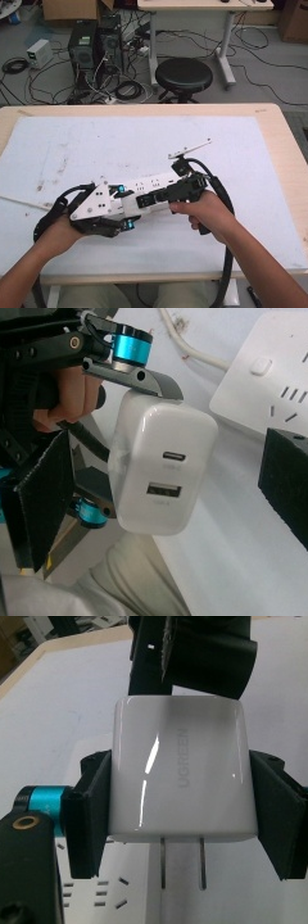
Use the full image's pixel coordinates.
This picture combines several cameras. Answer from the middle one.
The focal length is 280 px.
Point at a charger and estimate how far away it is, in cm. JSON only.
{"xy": [162, 467], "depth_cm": 9.8}
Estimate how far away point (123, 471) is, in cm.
10.3
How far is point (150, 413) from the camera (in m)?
0.09
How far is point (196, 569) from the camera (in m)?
0.22
